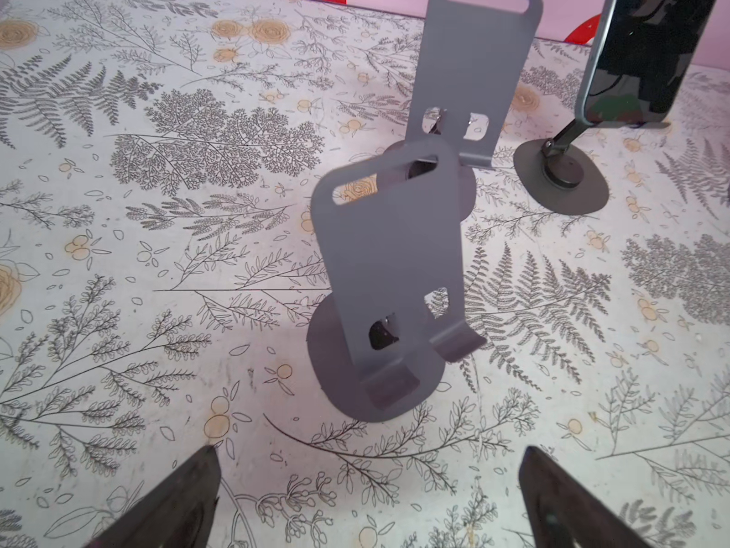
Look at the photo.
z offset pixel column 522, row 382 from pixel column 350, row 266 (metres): 0.080
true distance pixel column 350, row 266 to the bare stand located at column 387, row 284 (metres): 0.018
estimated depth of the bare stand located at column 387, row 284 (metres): 0.119
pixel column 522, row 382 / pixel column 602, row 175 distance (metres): 0.209
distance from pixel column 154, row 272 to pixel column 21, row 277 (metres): 0.074
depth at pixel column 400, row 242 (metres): 0.115
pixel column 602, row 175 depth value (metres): 0.278
